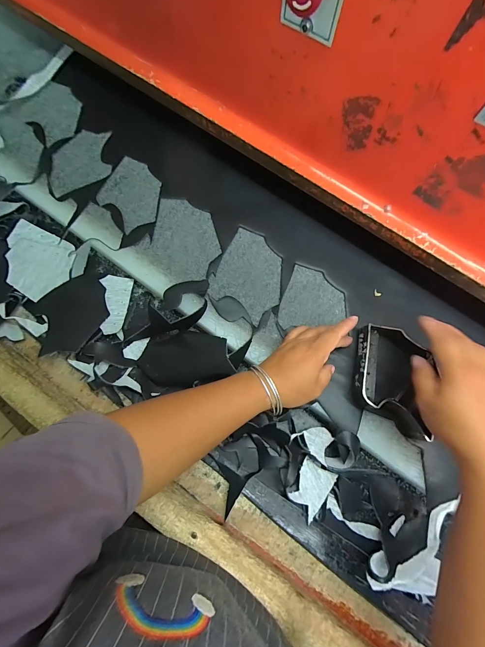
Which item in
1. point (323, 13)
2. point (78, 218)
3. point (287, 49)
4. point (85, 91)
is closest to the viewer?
point (323, 13)

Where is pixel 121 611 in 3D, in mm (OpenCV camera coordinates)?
(-68, 160, 147)

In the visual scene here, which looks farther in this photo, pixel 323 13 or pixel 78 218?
pixel 78 218

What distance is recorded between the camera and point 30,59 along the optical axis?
1.805 ft

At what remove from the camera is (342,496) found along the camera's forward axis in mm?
363

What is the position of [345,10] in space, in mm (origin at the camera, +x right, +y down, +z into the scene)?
(90, -273, 258)

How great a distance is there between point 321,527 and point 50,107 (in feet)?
2.579

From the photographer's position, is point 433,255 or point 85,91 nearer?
point 433,255

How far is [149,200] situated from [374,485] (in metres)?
0.538

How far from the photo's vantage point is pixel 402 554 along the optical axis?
1.058 ft

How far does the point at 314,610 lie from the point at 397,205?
19.16 inches

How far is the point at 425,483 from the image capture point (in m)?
0.348

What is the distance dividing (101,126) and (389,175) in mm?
475

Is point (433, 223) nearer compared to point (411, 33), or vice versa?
point (411, 33)

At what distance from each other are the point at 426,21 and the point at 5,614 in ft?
1.534

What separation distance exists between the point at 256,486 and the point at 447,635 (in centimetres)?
20.7

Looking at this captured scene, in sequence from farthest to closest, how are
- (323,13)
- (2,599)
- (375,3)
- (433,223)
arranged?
1. (433,223)
2. (323,13)
3. (375,3)
4. (2,599)

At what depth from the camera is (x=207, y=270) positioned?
1.401ft

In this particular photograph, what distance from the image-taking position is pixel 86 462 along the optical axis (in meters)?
0.212

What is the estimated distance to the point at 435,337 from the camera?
303 mm

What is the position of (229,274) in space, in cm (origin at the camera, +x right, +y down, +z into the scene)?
(-2.0, -7.3, 42.6)

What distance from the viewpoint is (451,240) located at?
362 mm

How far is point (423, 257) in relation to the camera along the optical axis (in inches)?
14.81
